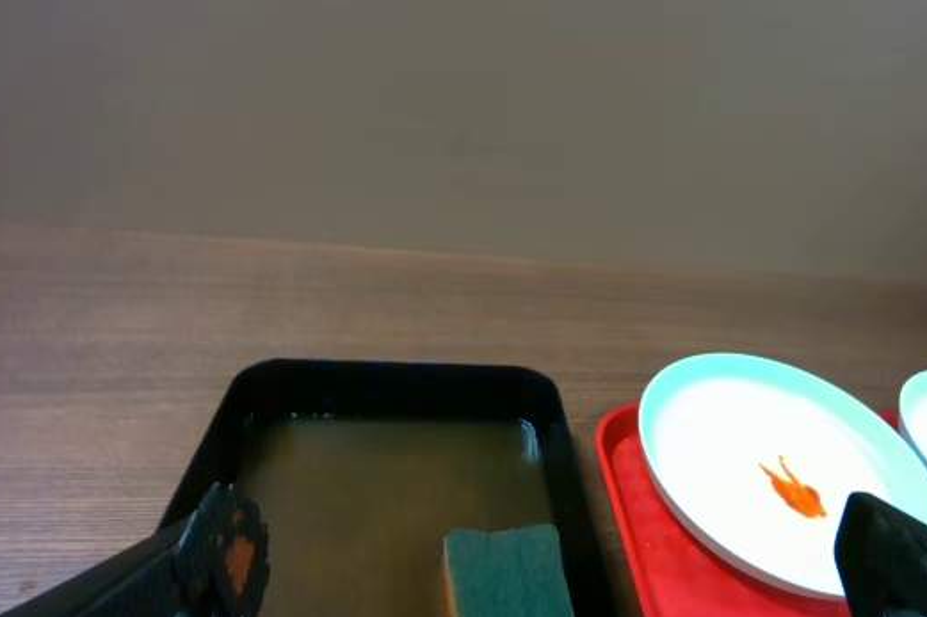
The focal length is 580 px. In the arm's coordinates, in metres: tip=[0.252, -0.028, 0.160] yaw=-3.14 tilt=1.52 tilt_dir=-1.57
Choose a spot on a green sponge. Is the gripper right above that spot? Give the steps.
Green sponge: pixel (504, 578)
Spot straight below the gripper: below the image
Gap right in the image ≈ 0.002 m
Gap up in the image ≈ 0.096 m
Image right, in the arm's axes = (cos(yaw), sin(yaw)) = (cos(-3.14), sin(-3.14)) = (-1.000, -0.002)
Image up, in the arm's axes = (-sin(yaw), cos(yaw)) = (0.002, -1.000)
Move = gap right * image right + gap up * image up = 0.002 * (-1.000, -0.002) + 0.096 * (0.002, -1.000) = (-0.002, -0.096) m
Goal = tip + move = (0.252, -0.028) + (-0.002, -0.096) = (0.250, -0.124) m
Length of the move = sqrt((-0.002)^2 + (-0.096)^2) = 0.096 m
Lined up (within 0.02 m)? 0.096 >= 0.02, so no
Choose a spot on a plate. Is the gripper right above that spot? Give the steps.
Plate: pixel (753, 425)
Spot straight below the gripper: below the image
Gap right in the image ≈ 0.159 m
Gap up in the image ≈ 0.238 m
Image right, in the arm's axes = (cos(yaw), sin(yaw)) = (cos(-3.14), sin(-3.14)) = (-1.000, -0.002)
Image up, in the arm's axes = (-sin(yaw), cos(yaw)) = (0.002, -1.000)
Move = gap right * image right + gap up * image up = 0.159 * (-1.000, -0.002) + 0.238 * (0.002, -1.000) = (-0.159, -0.238) m
Goal = tip + move = (0.252, -0.028) + (-0.159, -0.238) = (0.093, -0.266) m
Length of the move = sqrt((-0.159)^2 + (-0.238)^2) = 0.286 m
Lined up (within 0.02 m)? 0.286 >= 0.02, so no
